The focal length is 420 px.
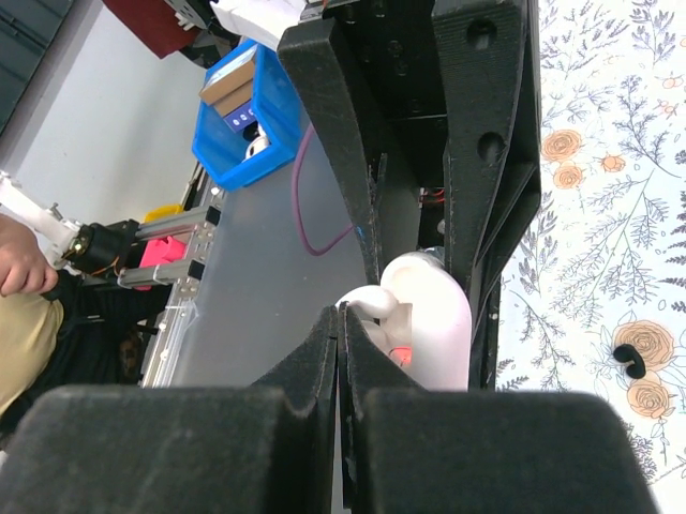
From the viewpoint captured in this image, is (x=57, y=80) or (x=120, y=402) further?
(x=57, y=80)

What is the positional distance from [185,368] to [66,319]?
0.449 meters

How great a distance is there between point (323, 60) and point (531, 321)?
0.335 meters

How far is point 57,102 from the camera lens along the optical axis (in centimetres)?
189.4

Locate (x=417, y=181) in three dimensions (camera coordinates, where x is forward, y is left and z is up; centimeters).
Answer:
(19.7, -3.5, 3.8)

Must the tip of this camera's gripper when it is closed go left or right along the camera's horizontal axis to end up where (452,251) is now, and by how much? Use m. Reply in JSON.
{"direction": "right", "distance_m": 0.039}

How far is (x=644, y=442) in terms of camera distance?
30.7 centimetres

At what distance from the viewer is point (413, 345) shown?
0.137 meters

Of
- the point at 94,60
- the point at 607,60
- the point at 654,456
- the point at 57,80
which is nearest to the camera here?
the point at 654,456

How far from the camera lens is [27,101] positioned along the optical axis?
180.7 centimetres

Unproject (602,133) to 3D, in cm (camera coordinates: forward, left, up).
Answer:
(41.6, -25.9, 12.8)

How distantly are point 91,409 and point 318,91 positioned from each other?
0.418 ft

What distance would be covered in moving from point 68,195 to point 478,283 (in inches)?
87.44

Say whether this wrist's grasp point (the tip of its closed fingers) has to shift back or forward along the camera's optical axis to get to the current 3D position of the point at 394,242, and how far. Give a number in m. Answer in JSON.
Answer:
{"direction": "forward", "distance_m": 0.023}

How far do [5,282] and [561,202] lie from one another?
90.3 centimetres

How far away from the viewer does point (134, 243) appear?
35.85 inches

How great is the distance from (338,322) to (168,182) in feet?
7.982

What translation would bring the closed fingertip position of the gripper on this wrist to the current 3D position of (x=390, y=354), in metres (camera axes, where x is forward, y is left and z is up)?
(0.000, -0.018, -0.014)

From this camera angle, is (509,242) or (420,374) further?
(509,242)

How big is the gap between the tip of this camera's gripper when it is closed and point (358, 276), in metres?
0.381

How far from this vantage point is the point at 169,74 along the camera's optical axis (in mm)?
2316

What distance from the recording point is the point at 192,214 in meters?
0.808

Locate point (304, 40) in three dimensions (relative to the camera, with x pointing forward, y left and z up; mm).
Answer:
(129, 12, 68)

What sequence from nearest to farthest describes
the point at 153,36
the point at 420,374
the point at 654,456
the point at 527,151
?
the point at 420,374, the point at 527,151, the point at 654,456, the point at 153,36

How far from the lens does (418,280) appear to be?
0.492 ft

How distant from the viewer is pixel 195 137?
0.712 m
